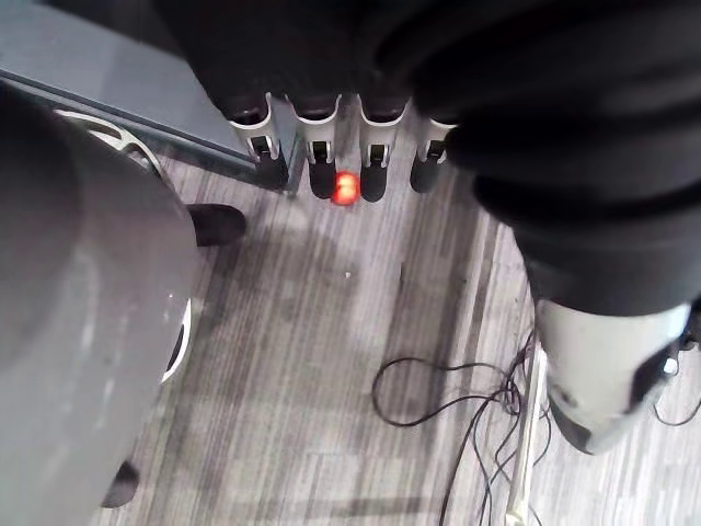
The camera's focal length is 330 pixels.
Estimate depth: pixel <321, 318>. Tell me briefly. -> It's 64.5 cm away.
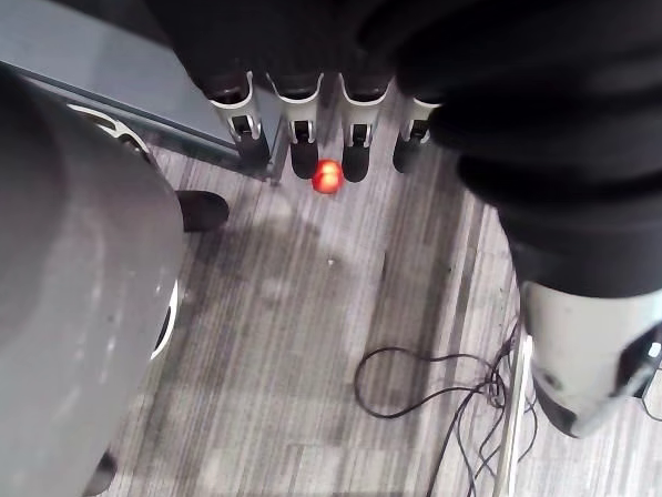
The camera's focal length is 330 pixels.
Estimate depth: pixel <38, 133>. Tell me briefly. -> It's 12.8 cm away.
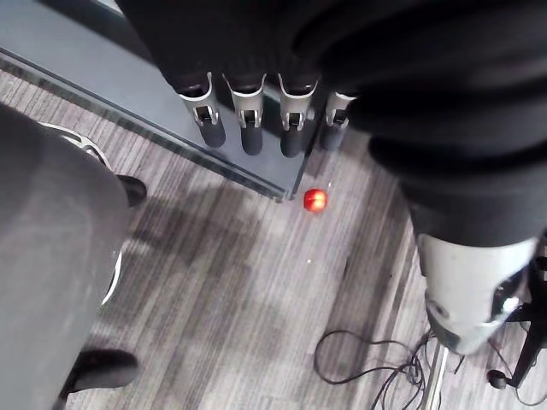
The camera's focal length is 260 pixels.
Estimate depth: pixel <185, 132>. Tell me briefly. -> It's 45.6 cm away.
